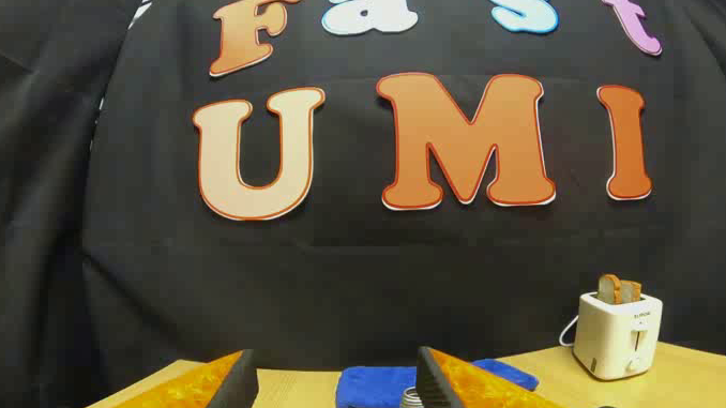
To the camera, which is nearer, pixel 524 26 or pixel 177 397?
pixel 177 397

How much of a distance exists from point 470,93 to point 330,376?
29.98 inches

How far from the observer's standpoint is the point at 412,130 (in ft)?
2.287

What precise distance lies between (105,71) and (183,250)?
0.734 meters

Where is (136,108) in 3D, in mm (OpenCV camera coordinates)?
(-621, -308, 766)

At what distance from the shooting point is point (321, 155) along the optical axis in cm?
70.7

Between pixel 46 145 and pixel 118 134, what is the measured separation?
0.715 ft

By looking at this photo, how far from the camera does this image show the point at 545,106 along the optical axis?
68.9 cm

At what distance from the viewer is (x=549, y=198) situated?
657 millimetres

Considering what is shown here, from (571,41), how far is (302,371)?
115.6 cm

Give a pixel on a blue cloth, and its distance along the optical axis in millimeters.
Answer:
[379,386], 543 millimeters

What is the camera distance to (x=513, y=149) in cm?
68.2

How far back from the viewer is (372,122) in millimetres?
711

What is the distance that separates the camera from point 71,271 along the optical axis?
58.7 cm

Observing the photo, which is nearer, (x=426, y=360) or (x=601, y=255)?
(x=426, y=360)

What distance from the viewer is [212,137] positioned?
0.744 metres

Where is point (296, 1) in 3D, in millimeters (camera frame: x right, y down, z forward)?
(-182, -685, 838)

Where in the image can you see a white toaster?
(617, 334)

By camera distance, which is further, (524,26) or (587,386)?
(524,26)
